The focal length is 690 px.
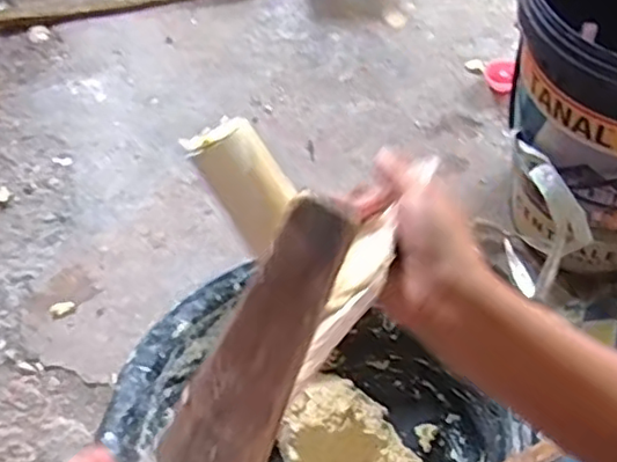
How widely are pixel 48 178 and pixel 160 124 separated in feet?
0.610

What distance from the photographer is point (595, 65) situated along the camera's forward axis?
646 mm

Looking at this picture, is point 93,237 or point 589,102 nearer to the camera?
point 589,102

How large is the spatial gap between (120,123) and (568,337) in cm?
95.9

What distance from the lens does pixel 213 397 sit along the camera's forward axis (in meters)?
0.213

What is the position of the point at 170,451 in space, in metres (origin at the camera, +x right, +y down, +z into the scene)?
(-0.041, 0.068, 0.219)

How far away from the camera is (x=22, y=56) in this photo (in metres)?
1.355

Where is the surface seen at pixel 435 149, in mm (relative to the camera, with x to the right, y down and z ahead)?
(203, -126, 1080)

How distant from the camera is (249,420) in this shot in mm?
208

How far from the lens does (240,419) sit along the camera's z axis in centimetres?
20.9

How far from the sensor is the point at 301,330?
20.3 centimetres

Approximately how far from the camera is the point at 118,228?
42.09 inches

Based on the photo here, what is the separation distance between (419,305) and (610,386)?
122 millimetres

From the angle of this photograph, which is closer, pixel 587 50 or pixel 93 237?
pixel 587 50

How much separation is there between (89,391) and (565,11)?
0.787 meters

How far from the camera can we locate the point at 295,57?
1.260 m

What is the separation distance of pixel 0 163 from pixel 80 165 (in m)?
0.132

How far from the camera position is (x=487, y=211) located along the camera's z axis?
101.8 cm

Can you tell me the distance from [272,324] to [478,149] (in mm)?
925

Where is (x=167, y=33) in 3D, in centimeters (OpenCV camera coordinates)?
(-23.7, -34.6, 133.1)
